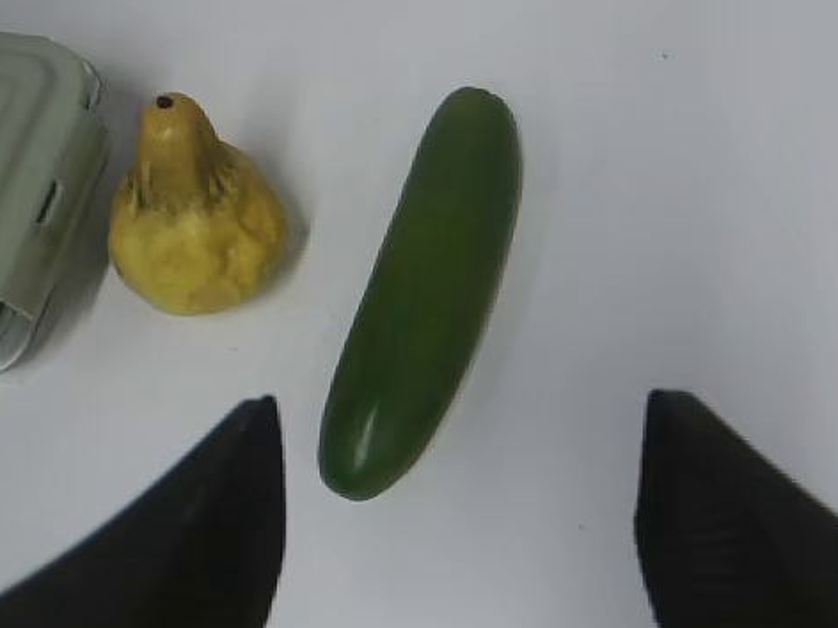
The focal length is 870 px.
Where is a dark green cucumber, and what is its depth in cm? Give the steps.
Pixel: (435, 277)
Edge pixels: (354, 497), (501, 101)
Apparent span = √((501 − 354)² + (497 − 101)²) = 422 px
Real span ≈ 17.0 cm
Depth = focal length × real span / apparent span = 870 × 17.0 / 422 = 35.0 cm
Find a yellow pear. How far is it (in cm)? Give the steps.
Pixel: (199, 222)
Edge pixels: (134, 165), (256, 291)
Apparent span = √((256 − 134)² + (291 − 165)²) = 175 px
Real span ≈ 6.4 cm
Depth = focal length × real span / apparent span = 870 × 6.4 / 175 = 31.8 cm
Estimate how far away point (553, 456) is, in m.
0.334
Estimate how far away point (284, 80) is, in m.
0.412
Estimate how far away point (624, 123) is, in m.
0.393
